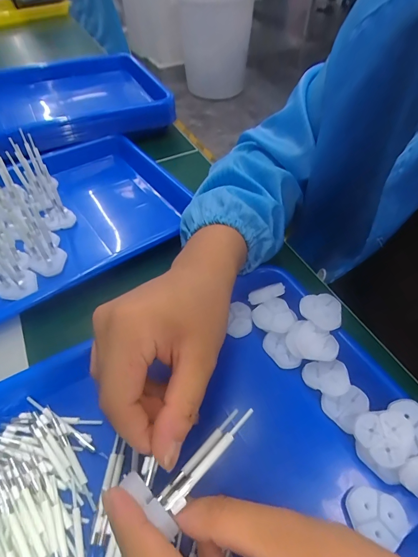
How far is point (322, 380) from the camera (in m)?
0.267
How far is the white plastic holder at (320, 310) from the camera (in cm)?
29.6
